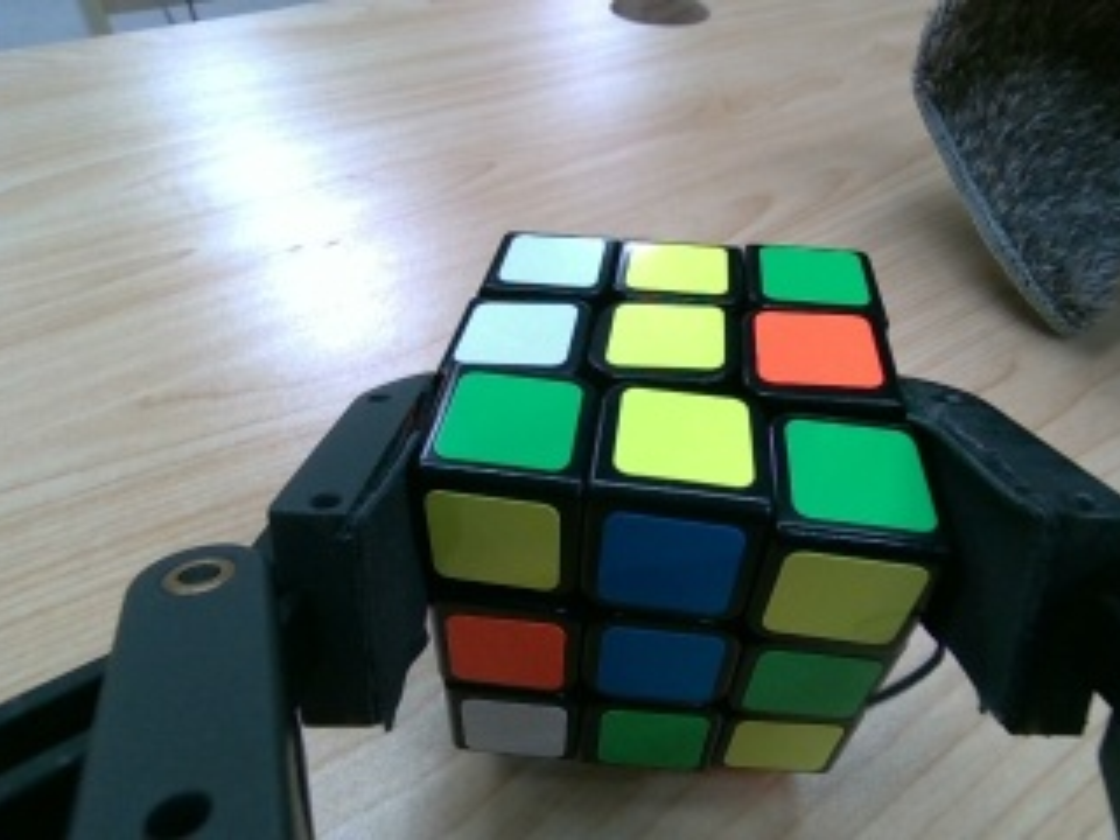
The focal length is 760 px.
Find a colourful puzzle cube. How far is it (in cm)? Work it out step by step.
Position in the image: (680, 516)
Opposite edges: (416, 492), (937, 517)
Apparent size = √((937 − 416)² + (517 − 492)²) = 522 px
Actual size ≈ 4.9 cm
Distance = focal length × actual size ÷ apparent size = 760 × 4.9 ÷ 522 = 7.1 cm
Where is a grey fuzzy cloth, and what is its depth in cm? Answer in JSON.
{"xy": [1097, 99], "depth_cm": 20.4}
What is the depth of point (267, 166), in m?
0.248
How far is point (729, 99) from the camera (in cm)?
29.8
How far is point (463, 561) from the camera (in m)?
0.078
